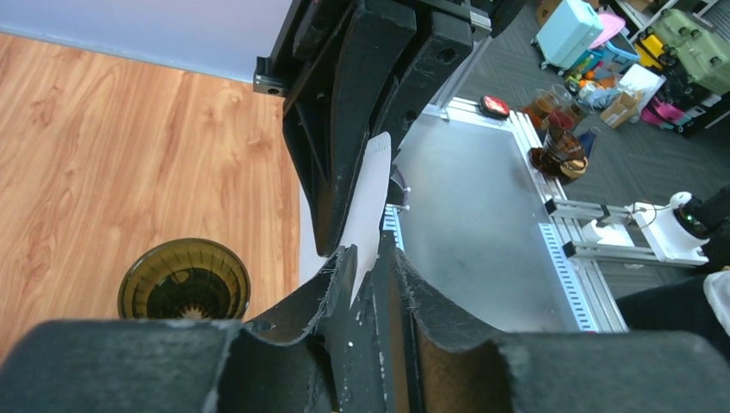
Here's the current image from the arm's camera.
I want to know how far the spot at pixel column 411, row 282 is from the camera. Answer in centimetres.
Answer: 10.4 cm
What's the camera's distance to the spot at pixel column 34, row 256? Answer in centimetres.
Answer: 44.8 cm
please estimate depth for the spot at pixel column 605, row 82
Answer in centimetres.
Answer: 342.5 cm
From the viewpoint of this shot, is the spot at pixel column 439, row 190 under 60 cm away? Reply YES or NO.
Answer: NO
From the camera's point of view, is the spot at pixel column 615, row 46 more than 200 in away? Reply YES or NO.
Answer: NO
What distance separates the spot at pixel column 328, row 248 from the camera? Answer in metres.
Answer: 0.190 m
